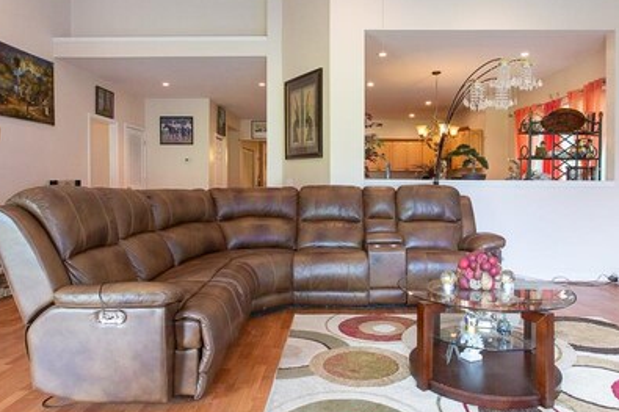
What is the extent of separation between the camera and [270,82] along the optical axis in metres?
5.72

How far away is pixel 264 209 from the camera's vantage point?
420cm

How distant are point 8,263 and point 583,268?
502 cm

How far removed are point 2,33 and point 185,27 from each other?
2144mm

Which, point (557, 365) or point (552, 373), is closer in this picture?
point (552, 373)

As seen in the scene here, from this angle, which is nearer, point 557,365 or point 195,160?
point 557,365

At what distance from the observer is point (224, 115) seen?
9.69m

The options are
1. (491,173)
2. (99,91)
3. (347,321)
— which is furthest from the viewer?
(491,173)

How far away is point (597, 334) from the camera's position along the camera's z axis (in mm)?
3058

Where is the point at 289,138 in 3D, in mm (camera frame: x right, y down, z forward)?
(-250, -874, 5575)

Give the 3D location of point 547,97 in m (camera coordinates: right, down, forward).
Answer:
(3.81, -1.74, 6.78)

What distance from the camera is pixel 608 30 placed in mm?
4419

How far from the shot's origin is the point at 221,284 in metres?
2.69

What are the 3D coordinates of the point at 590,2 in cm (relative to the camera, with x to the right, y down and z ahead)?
(295, -215, 435)

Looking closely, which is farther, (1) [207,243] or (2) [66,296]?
(1) [207,243]

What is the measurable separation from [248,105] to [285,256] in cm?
638

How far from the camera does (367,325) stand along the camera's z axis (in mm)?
3295

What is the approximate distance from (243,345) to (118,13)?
5.24 m

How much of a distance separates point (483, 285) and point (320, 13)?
367 centimetres

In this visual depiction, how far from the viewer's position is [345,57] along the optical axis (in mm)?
4670

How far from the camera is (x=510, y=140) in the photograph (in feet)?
26.8

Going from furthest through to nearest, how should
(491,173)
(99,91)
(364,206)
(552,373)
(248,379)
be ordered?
1. (491,173)
2. (99,91)
3. (364,206)
4. (248,379)
5. (552,373)

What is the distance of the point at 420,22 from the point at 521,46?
148 cm
